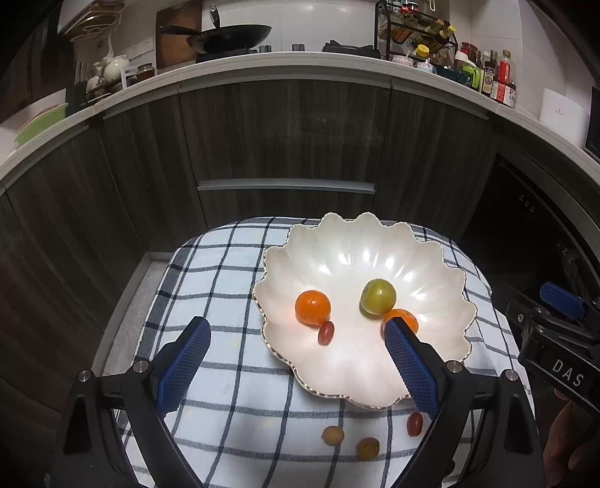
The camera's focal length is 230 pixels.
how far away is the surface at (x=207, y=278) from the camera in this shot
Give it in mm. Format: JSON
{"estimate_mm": 340}

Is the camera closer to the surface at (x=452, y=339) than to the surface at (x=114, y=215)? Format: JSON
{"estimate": true}

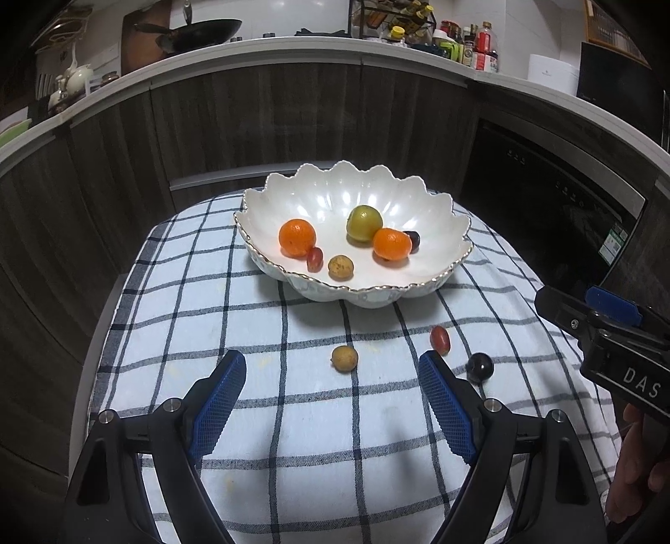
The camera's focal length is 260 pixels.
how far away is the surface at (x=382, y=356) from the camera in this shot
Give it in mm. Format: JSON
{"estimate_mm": 226}

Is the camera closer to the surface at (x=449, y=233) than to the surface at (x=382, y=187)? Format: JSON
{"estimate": true}

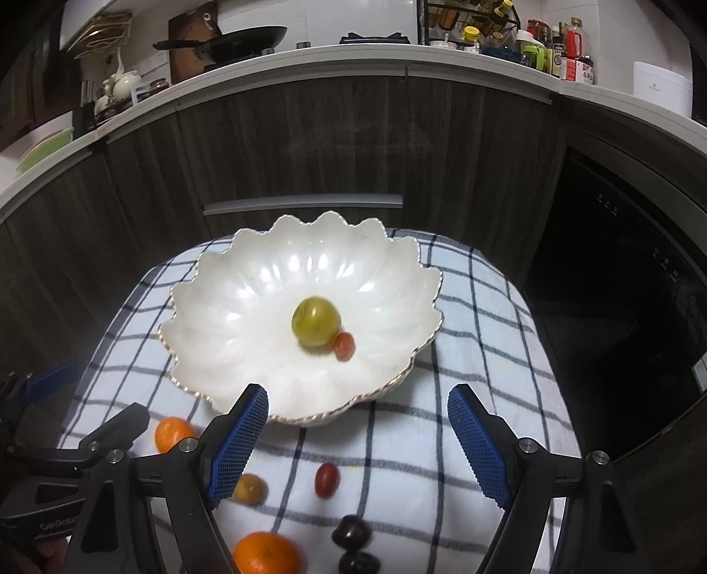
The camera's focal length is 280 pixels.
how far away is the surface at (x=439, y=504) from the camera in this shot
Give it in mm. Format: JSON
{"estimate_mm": 160}

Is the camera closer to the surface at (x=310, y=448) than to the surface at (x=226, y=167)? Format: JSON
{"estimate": true}

